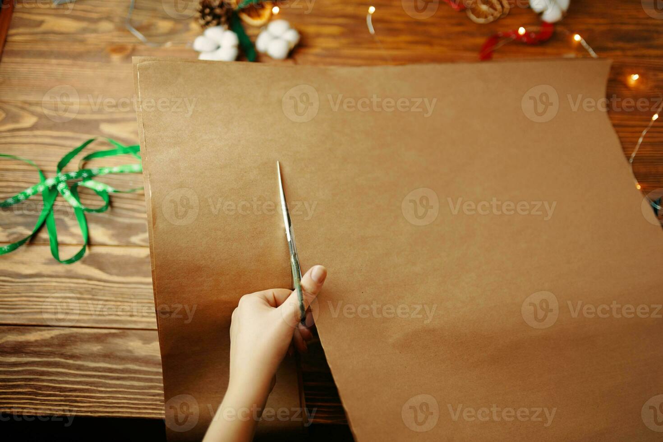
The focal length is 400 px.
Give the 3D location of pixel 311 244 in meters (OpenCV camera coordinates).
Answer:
(-0.03, 0.03, 0.59)

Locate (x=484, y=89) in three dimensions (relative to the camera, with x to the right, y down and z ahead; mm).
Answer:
(274, -236, 718)

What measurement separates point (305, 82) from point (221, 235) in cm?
29

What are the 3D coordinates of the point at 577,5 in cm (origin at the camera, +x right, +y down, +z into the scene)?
(53, -46, 85)

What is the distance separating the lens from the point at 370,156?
652 millimetres

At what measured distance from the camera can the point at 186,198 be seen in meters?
0.58

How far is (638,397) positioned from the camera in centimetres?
58

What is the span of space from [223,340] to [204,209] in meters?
0.19

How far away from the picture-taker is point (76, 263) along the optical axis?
67cm

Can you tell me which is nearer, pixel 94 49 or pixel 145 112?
pixel 145 112

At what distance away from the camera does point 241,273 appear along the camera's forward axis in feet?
1.89

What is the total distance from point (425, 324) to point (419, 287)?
2.1 inches

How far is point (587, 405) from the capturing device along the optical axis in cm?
57

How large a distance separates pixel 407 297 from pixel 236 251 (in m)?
0.26

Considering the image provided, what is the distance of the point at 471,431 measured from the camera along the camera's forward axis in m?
0.53

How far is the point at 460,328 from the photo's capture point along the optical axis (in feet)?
1.90

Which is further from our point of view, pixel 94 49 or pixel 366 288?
pixel 94 49

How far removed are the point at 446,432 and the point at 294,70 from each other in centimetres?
60

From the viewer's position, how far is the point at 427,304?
0.59 meters

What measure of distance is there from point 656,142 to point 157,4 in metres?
1.03
